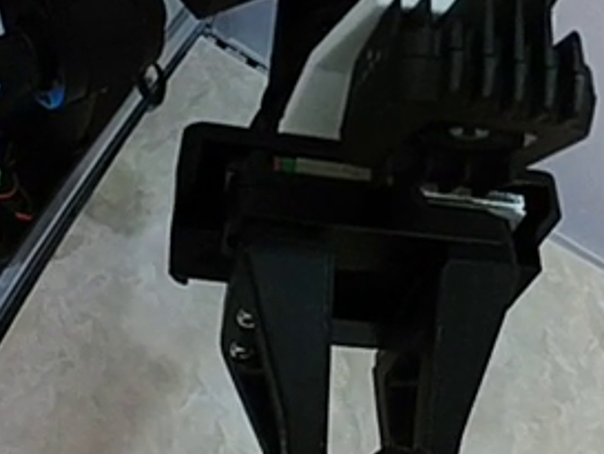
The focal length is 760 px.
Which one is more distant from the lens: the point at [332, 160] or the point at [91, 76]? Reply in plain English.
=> Of the point at [332, 160] and the point at [91, 76], the one with the larger depth is the point at [91, 76].
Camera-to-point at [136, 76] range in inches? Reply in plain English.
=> Judging by eye, the point at [136, 76] is 15.7 inches from the camera.
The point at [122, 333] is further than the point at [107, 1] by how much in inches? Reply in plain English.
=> Compared with the point at [107, 1], the point at [122, 333] is farther from the lens by 3.0 inches.
